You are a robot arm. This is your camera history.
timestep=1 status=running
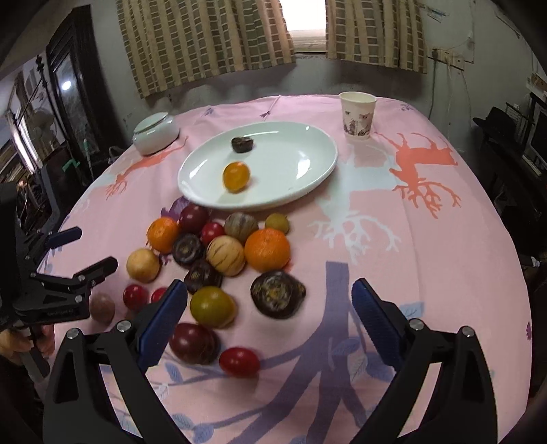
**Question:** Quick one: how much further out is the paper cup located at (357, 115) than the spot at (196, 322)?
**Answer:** around 5.2 in

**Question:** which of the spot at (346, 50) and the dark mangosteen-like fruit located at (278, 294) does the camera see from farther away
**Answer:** the spot at (346, 50)

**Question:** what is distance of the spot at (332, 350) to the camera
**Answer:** around 5.9 in

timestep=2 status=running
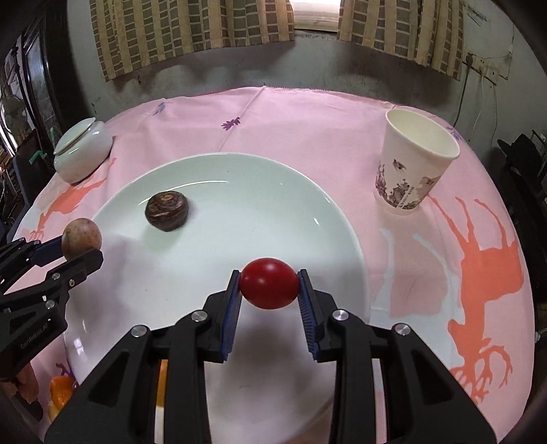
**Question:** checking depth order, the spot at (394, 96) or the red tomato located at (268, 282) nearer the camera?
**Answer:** the red tomato located at (268, 282)

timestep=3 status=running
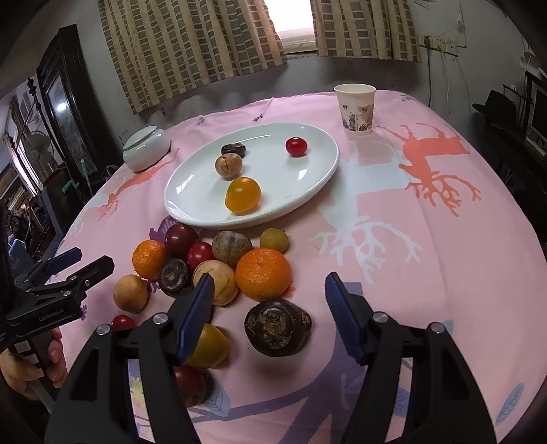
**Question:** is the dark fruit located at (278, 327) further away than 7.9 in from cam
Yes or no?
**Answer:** no

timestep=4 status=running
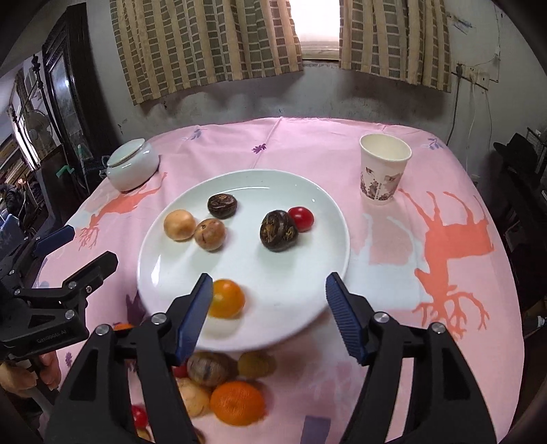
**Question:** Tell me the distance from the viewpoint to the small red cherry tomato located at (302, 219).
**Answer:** around 9.6 in

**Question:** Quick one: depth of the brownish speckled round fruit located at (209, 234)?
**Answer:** around 9.3 in

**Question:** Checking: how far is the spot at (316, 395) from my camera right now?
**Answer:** around 5.4 in

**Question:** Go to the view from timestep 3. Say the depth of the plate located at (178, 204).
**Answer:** around 10.6 in

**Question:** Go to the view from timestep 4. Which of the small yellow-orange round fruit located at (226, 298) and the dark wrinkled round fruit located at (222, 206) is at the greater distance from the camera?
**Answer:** the dark wrinkled round fruit

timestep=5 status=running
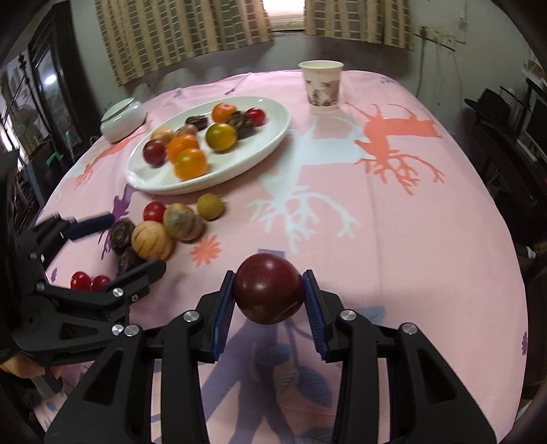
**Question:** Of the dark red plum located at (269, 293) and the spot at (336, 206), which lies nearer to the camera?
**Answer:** the dark red plum located at (269, 293)

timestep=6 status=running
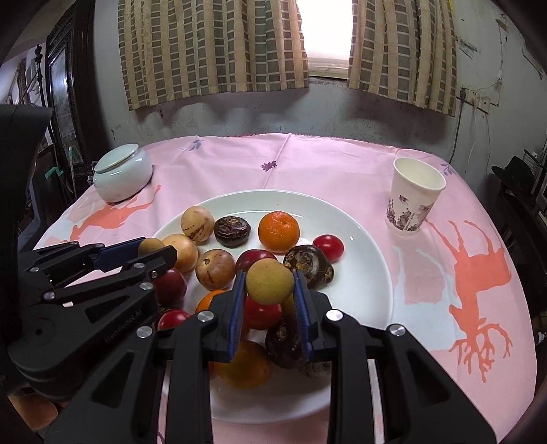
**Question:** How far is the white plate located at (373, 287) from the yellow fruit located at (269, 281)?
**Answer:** around 4.7 in

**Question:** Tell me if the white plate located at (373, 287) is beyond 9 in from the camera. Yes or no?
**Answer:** no

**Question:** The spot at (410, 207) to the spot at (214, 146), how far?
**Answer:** around 16.1 in

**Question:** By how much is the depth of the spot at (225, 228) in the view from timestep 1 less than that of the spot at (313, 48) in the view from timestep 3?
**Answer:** 18.7 in

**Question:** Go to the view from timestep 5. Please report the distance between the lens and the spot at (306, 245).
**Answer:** around 6.8 in

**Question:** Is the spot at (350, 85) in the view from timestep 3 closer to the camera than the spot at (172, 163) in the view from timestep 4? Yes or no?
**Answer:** yes

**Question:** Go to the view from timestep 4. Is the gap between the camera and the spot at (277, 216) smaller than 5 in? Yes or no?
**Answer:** no

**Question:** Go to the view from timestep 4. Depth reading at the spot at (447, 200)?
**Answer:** around 9.5 in

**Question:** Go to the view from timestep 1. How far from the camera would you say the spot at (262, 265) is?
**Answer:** around 7.7 in

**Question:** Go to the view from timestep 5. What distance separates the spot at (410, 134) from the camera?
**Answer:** around 9.1 in

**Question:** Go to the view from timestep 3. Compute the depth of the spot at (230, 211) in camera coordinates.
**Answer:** around 9.9 in

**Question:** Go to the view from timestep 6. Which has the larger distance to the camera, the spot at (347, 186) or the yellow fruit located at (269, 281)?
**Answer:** the spot at (347, 186)

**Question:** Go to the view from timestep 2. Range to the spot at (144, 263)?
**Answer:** around 6.3 in

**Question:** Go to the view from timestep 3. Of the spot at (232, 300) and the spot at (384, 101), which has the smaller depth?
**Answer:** the spot at (232, 300)

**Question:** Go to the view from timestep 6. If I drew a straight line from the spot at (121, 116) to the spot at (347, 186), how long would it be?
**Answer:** around 53.8 in

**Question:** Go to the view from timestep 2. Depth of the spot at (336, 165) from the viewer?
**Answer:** around 8.5 in

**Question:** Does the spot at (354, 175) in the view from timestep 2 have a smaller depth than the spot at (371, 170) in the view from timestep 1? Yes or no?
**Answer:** yes

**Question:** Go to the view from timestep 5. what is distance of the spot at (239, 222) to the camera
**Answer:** around 7.9 in

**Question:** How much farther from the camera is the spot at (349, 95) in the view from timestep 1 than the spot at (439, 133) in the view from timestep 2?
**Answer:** 8.1 in

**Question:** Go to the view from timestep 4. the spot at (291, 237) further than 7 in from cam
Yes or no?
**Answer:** yes

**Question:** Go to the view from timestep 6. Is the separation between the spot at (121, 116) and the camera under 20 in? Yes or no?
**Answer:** no

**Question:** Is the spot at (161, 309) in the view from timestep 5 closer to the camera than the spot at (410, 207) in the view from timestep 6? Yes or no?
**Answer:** yes

